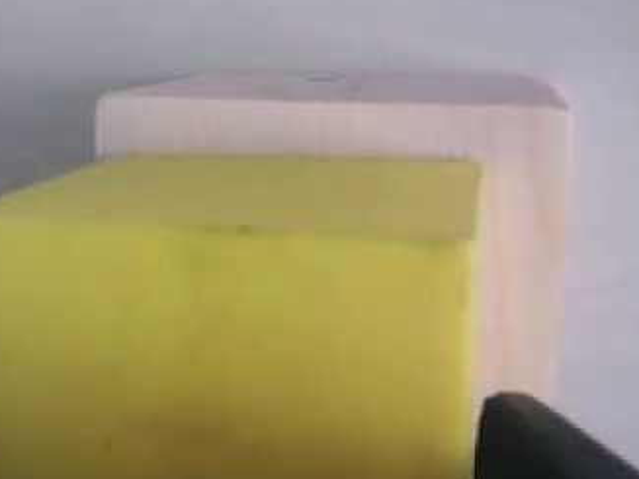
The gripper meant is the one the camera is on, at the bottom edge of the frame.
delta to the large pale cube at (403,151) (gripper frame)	Right: 1.3 in / up: 1.1 in / forward: 1.8 in
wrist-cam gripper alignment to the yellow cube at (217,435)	Right: 0.1 in / up: 0.5 in
